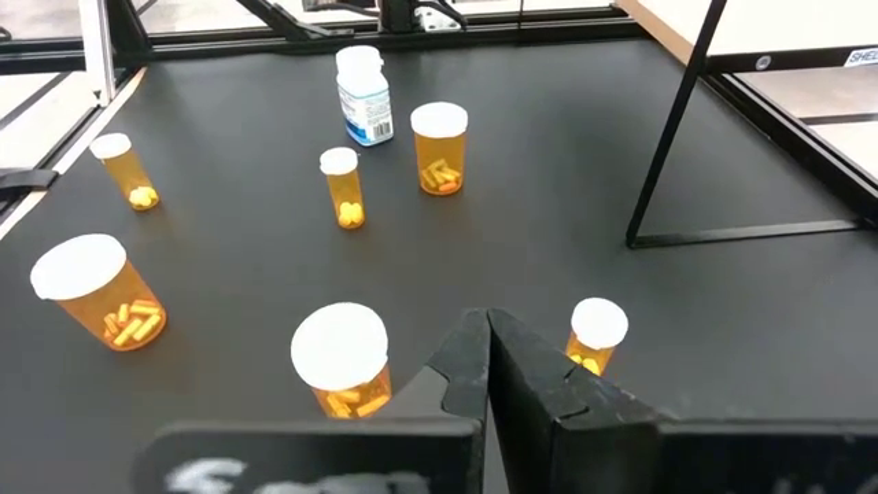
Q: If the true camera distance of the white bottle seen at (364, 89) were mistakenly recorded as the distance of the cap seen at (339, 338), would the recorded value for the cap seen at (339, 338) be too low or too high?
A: Too high
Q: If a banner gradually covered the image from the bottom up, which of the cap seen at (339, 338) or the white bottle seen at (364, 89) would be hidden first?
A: The cap
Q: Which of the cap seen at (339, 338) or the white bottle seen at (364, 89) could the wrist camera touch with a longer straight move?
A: The white bottle
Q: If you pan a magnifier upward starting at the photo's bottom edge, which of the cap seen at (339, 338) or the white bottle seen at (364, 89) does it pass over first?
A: The cap
